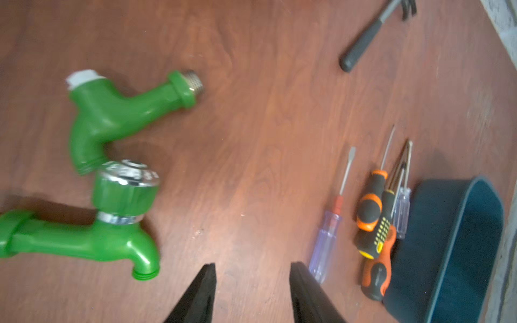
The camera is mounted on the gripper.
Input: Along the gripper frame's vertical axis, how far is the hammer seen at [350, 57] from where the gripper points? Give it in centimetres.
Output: Up: 9.6 centimetres
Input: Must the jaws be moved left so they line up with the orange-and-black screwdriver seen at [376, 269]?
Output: No
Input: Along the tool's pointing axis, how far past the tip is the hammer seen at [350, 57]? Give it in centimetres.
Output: Approx. 19.5 centimetres
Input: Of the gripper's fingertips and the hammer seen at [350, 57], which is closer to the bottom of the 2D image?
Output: The gripper's fingertips
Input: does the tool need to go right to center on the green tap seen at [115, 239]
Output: No
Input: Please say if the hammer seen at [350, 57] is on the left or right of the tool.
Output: Right
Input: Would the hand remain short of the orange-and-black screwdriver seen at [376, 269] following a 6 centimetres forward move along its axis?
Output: Yes
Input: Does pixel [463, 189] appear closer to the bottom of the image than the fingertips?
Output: No
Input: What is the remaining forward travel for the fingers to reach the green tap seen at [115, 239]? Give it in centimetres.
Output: Approx. 3.0 centimetres
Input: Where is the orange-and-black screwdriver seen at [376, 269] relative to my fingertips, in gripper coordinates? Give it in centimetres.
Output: Right: 17.3 centimetres, down: 15.7 centimetres and forward: 10.4 centimetres
